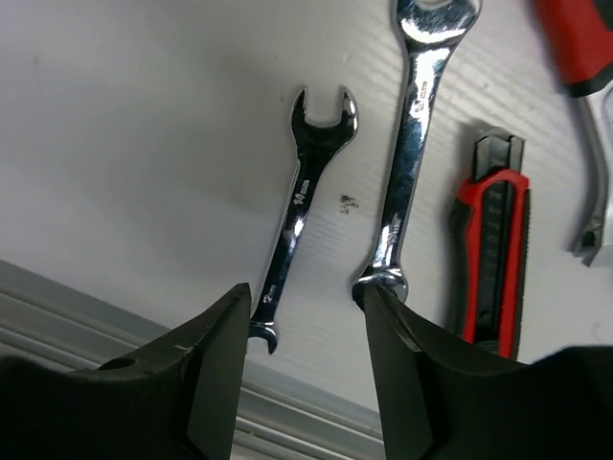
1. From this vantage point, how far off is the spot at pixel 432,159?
16.5cm
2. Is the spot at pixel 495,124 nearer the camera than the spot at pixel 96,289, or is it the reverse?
the spot at pixel 495,124
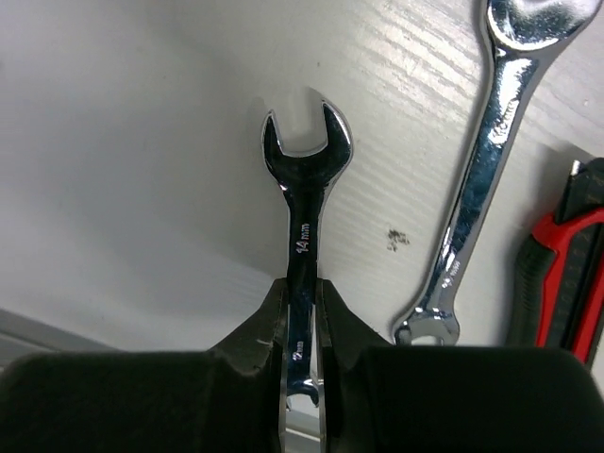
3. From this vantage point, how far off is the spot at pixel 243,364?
6.8cm
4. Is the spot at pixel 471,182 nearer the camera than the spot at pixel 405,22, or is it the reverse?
the spot at pixel 405,22
